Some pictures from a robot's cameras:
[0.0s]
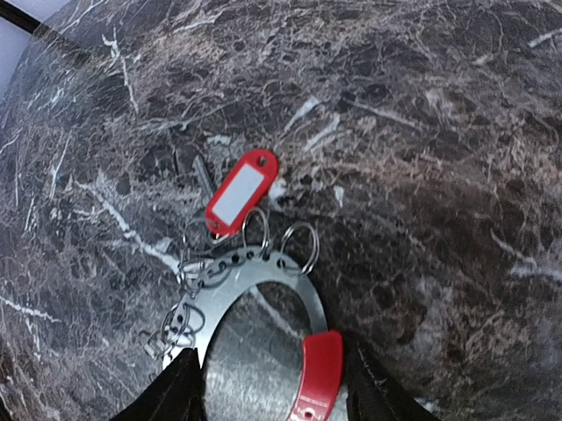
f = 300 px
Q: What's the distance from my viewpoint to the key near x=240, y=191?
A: Around 0.147 meters.
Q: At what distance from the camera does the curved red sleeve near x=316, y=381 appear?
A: Around 0.114 meters.
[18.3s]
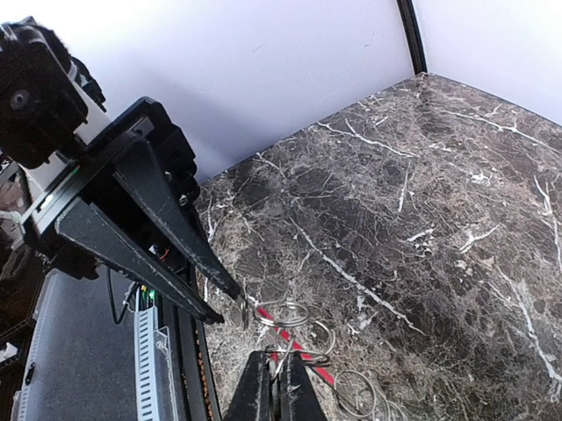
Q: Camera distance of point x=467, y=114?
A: Around 0.492 meters.
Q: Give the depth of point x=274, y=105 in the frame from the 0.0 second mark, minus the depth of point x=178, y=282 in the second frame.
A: 0.040 meters.
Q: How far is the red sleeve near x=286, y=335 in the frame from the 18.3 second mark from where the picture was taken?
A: Around 0.336 meters.
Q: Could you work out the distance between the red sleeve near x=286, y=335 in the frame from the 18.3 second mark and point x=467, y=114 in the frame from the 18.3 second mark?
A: Around 0.526 meters.
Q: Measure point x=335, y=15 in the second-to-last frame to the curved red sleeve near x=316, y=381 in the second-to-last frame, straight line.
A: Around 0.191 meters.
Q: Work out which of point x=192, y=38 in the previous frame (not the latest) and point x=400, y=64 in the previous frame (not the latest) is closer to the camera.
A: Point x=400, y=64 in the previous frame (not the latest).
